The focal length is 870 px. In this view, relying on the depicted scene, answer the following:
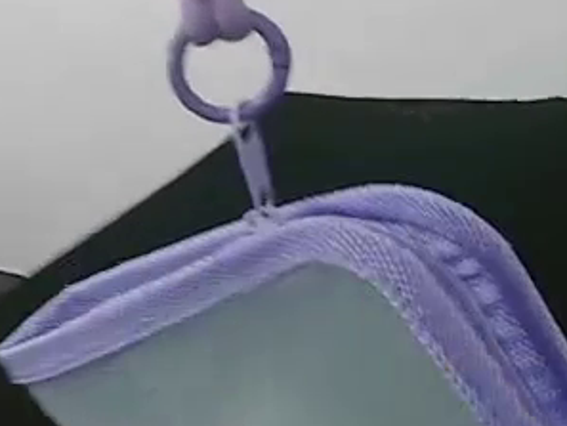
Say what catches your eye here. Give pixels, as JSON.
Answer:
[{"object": "pouch", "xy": [396, 319]}]

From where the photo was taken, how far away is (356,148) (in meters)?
0.607

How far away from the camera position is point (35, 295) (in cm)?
54.2

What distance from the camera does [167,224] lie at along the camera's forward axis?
1.891ft

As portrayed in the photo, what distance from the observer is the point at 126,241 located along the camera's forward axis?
570 millimetres
